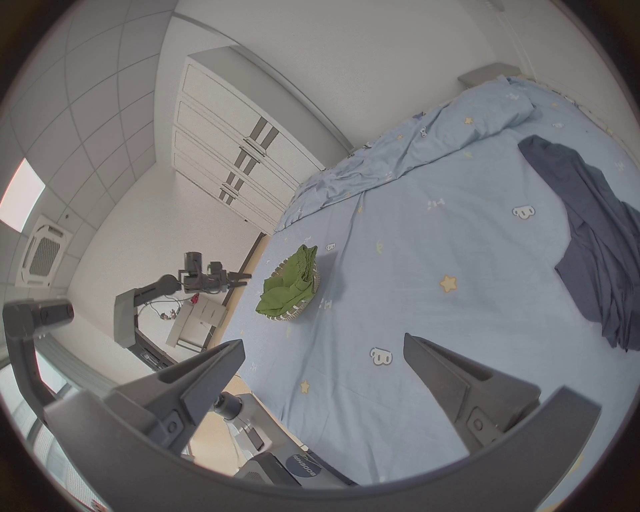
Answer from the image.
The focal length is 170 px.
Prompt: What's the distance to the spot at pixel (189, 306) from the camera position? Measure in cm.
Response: 258.7 centimetres

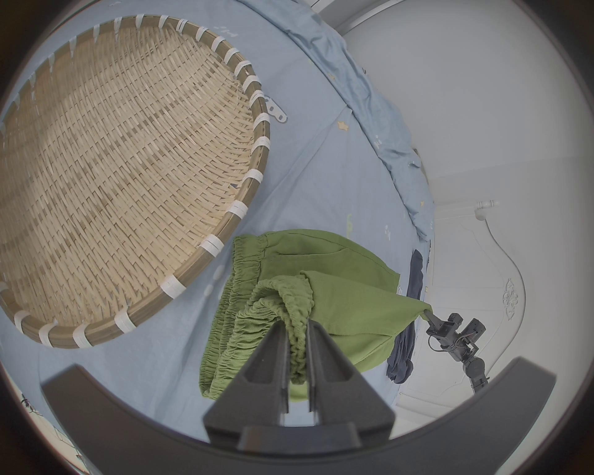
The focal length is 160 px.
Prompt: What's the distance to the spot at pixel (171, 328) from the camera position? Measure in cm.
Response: 11.0 centimetres

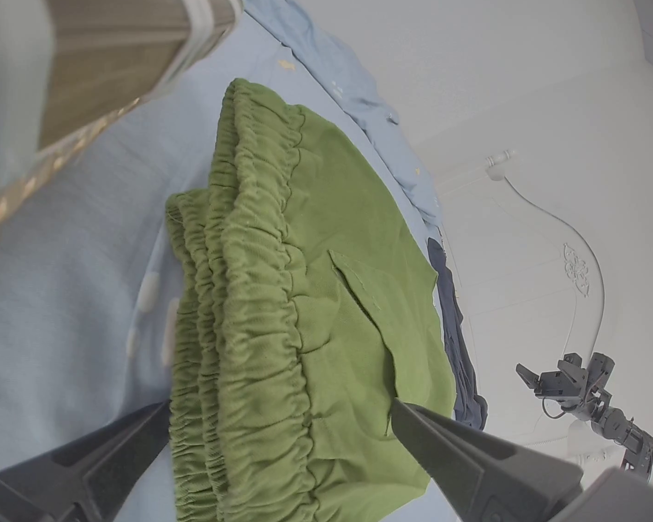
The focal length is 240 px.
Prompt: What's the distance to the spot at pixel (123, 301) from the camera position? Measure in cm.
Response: 5.9 centimetres

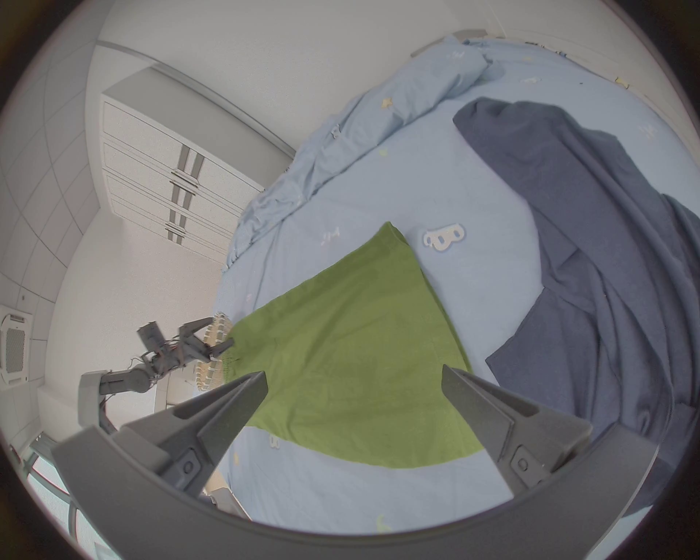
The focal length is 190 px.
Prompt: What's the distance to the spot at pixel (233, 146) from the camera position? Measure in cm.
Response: 102.2 centimetres

